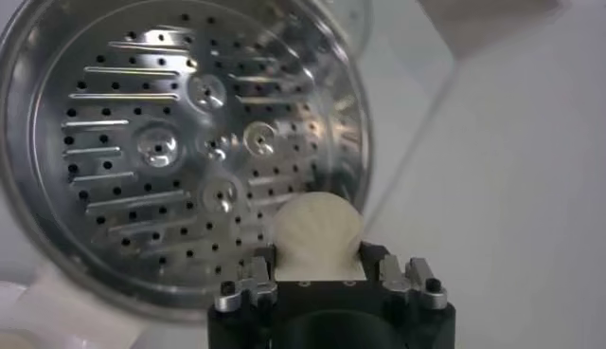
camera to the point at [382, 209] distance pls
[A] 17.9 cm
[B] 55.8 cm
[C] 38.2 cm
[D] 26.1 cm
[B] 55.8 cm
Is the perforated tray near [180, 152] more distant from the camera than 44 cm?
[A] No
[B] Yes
[A] No
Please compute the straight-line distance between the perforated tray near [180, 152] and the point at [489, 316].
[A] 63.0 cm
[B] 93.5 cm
[A] 63.0 cm
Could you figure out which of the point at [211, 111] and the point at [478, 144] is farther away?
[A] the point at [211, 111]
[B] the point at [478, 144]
[B] the point at [478, 144]
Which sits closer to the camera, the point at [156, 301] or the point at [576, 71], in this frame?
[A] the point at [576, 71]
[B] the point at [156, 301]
[B] the point at [156, 301]
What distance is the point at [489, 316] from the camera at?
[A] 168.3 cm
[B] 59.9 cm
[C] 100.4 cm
[B] 59.9 cm
